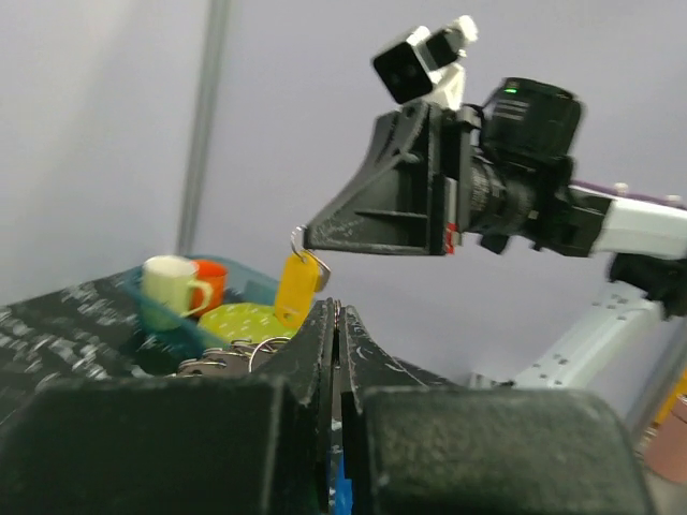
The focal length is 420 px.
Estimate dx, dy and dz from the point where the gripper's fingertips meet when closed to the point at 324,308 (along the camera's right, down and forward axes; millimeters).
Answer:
(-5, -4, -13)

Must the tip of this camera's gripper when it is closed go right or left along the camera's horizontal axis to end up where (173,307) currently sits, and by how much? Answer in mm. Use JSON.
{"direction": "left", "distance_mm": 285}

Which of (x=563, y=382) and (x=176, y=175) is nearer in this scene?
(x=563, y=382)

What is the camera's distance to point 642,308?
1.626ft

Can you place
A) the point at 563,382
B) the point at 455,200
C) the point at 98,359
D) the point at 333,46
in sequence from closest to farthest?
1. the point at 455,200
2. the point at 563,382
3. the point at 98,359
4. the point at 333,46

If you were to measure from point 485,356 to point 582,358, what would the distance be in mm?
353

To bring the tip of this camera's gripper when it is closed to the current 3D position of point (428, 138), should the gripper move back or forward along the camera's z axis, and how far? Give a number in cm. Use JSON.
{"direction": "forward", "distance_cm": 12.0}

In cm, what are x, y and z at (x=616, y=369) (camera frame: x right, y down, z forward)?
(50.5, 20.1, 76.9)

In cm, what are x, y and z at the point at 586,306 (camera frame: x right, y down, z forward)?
(44.5, 8.3, 76.5)

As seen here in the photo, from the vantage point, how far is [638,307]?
19.61 inches

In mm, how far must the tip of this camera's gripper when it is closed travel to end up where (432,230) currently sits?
140

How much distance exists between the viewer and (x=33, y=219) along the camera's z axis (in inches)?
26.60

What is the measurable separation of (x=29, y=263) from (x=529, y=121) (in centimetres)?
77.8

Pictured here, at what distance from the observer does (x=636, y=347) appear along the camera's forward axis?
0.750 m

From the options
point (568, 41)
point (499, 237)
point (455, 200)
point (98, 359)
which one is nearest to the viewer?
point (455, 200)

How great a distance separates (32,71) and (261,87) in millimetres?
407

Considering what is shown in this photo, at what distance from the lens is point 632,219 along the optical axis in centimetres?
40.5

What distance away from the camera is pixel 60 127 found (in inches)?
26.03

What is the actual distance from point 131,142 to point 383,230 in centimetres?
71.9

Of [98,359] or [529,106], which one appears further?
[98,359]

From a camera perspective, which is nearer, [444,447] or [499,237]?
[444,447]

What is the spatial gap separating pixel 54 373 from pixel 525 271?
782 mm

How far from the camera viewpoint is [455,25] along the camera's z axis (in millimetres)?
278

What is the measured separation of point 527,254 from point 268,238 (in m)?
0.545

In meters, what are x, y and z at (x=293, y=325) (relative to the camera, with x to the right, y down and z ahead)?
(-0.091, 0.114, 0.745)

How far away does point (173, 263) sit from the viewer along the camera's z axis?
2.348 ft

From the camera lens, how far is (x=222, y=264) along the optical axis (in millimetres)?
869
